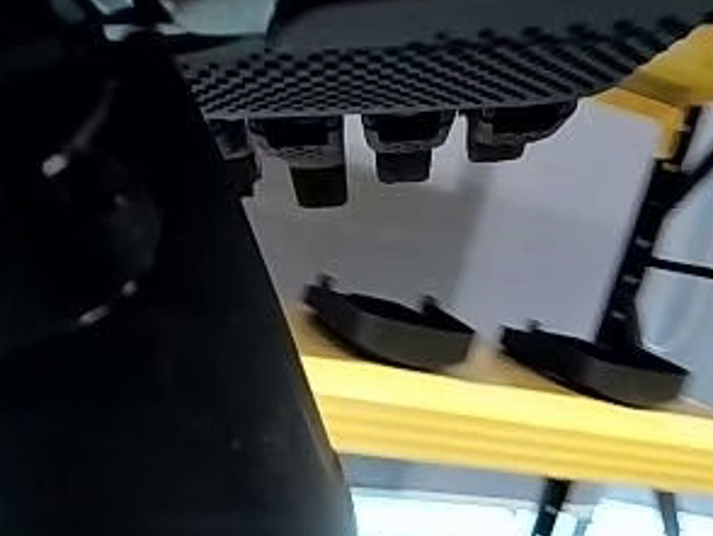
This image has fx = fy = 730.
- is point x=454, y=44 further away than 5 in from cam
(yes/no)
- no
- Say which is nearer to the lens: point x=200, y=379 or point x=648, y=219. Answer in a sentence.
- Point x=200, y=379 and point x=648, y=219 differ in depth, and the closer of them is point x=200, y=379.
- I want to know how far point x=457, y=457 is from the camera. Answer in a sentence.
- The distance from the camera to point x=457, y=457 comes out to 20.7 in.
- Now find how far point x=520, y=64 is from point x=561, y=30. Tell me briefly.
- The distance from point x=561, y=30 to point x=520, y=64 is 0.3 in.
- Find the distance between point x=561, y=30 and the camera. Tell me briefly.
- Along the camera's viewing axis, point x=561, y=30 is 2.6 in out.
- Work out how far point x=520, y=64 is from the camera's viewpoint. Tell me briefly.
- The camera sees point x=520, y=64 at a depth of 2.9 in.
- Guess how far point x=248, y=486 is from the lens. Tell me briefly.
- Looking through the camera, point x=248, y=486 is about 2.5 in away.
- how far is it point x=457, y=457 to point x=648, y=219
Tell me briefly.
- Point x=457, y=457 and point x=648, y=219 sit about 23.5 in from each other.
